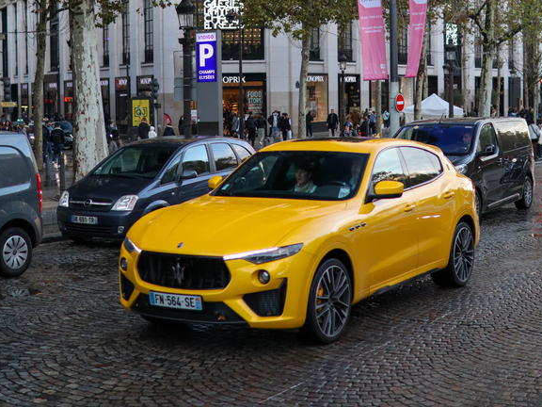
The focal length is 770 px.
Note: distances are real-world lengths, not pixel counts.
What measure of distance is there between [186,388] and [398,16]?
33156 millimetres

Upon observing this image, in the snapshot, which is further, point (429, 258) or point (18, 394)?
point (429, 258)

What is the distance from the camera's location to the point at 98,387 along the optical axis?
490cm

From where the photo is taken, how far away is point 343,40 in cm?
5478

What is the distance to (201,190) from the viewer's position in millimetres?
11820

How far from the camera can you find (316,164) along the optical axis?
6804 millimetres

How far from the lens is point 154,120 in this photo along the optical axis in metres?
37.8

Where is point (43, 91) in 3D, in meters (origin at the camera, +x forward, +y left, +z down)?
(65.83, 19.30, -9.47)

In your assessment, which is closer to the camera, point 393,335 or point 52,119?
point 393,335

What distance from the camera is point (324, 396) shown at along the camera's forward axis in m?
4.73

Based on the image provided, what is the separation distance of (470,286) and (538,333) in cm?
189

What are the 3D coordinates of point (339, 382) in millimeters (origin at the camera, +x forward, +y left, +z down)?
(5002, -443, 1157)

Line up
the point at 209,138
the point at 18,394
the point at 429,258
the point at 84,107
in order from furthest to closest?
1. the point at 84,107
2. the point at 209,138
3. the point at 429,258
4. the point at 18,394

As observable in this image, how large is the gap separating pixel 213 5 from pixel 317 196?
45.4m

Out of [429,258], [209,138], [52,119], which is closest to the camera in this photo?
[429,258]

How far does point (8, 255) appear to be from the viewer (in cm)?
886

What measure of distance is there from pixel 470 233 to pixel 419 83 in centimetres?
2325

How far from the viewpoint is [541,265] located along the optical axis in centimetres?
925

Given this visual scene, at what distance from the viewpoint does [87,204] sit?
10950 mm

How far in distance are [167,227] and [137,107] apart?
34.7 meters

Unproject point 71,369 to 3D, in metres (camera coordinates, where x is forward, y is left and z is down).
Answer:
(5.29, 1.36, 1.13)

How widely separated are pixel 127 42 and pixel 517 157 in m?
44.2

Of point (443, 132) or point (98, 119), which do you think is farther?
point (98, 119)
